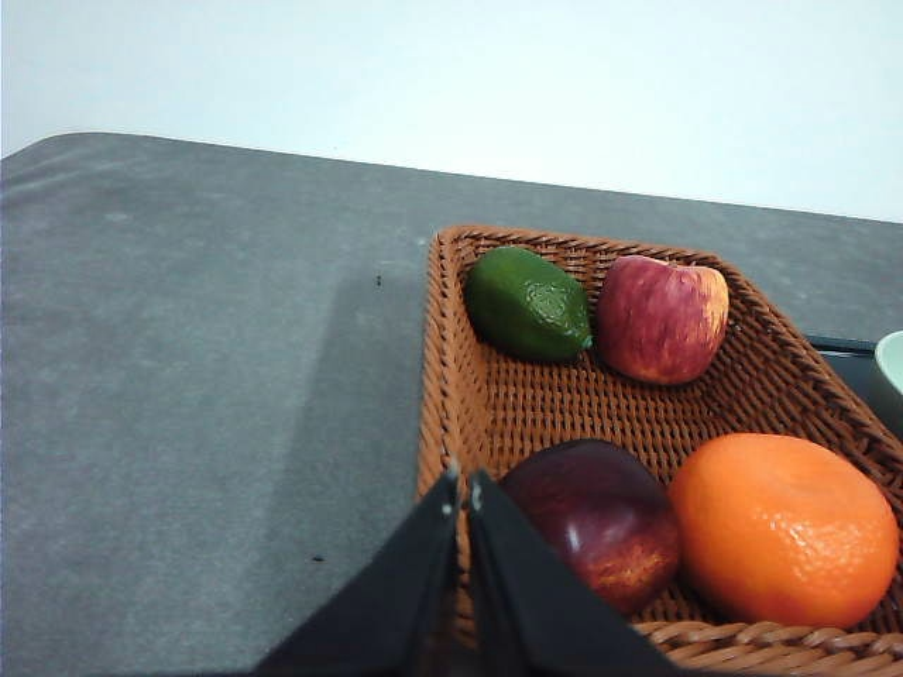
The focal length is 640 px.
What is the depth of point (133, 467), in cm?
28.7
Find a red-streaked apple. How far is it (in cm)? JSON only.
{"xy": [659, 309], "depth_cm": 33.8}
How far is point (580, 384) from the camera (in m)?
0.369
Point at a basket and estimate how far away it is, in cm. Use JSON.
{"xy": [494, 408], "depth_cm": 34.0}
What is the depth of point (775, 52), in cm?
66.0
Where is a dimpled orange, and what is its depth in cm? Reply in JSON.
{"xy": [788, 532], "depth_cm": 21.1}
